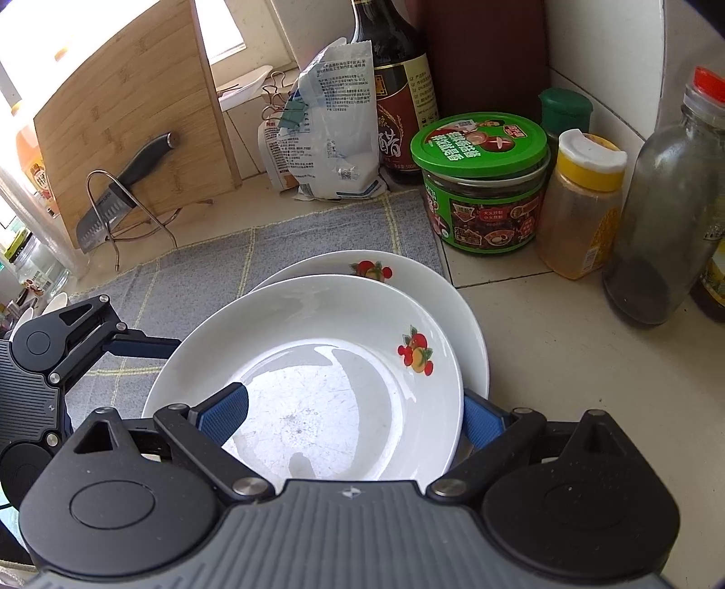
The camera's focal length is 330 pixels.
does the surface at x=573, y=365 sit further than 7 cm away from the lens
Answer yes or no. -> yes
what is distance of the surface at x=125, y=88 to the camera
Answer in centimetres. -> 25.7 cm
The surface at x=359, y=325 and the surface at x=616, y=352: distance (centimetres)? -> 17.1 cm
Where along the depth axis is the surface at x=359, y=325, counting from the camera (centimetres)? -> 18.1 cm
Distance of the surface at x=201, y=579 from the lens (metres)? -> 0.032 m
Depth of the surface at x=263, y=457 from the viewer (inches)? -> 6.5 in
